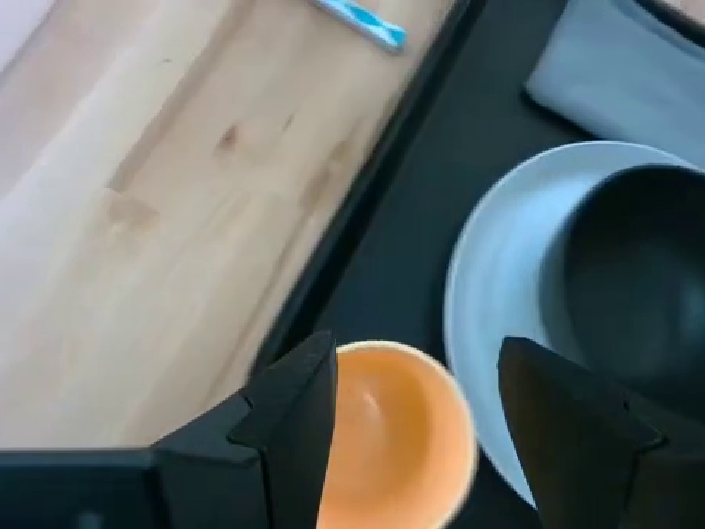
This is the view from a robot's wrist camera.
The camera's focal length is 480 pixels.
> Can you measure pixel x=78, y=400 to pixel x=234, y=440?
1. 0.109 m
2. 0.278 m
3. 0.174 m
2. 0.278 m
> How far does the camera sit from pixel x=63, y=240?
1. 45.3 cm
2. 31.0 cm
2. 31.0 cm
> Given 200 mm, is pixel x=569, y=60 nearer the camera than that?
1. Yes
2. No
2. No
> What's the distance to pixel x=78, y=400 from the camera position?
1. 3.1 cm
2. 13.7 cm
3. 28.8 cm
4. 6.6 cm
3. 28.8 cm
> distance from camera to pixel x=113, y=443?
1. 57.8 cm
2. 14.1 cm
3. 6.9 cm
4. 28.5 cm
4. 28.5 cm
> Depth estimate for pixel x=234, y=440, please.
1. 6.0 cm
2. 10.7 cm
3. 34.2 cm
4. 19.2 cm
1. 6.0 cm
